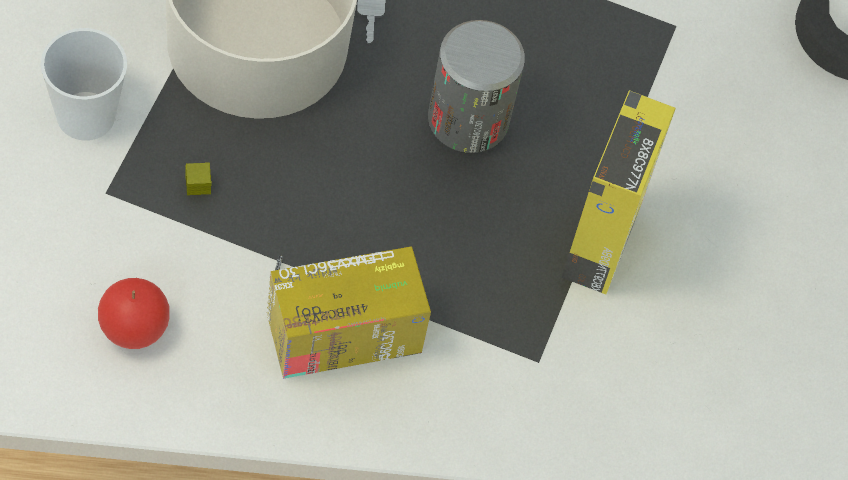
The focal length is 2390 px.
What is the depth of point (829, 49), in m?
2.206
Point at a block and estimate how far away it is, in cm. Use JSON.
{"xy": [198, 178], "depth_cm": 208.1}
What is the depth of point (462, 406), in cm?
202.2
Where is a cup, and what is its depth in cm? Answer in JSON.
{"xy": [84, 81], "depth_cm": 212.2}
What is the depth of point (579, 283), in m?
2.089
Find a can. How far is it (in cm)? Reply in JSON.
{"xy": [475, 86], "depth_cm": 205.4}
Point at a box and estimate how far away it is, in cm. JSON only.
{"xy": [347, 312], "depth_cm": 196.8}
